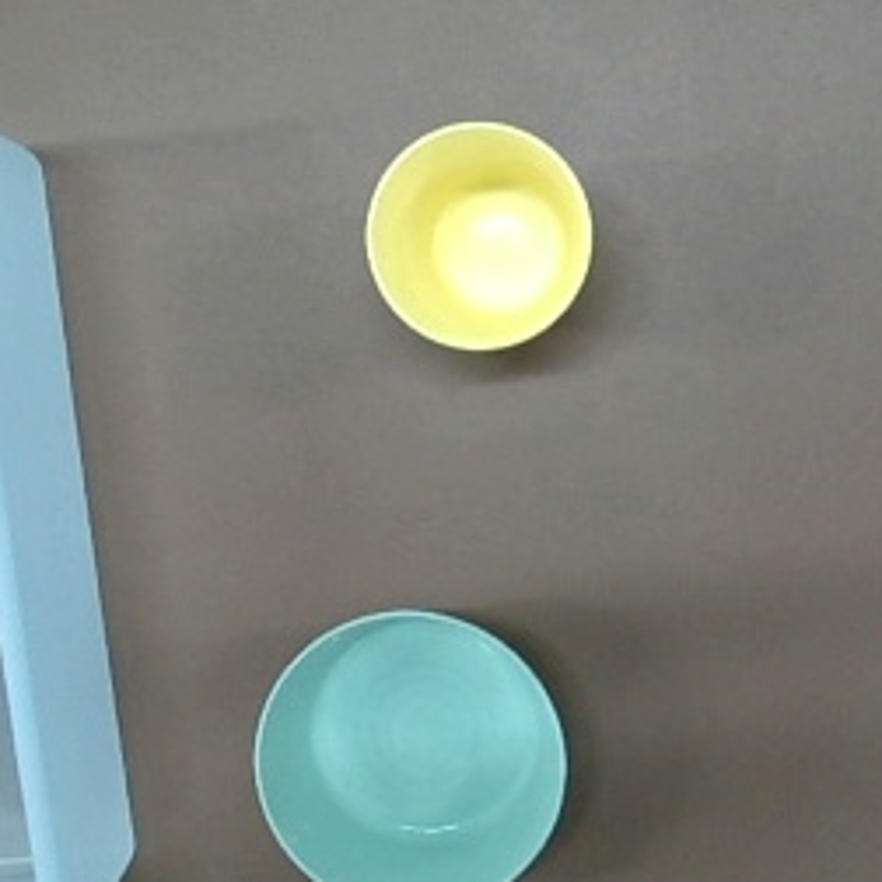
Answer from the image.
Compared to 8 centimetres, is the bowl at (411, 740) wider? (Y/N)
Y
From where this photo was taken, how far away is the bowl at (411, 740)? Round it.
around 56 centimetres
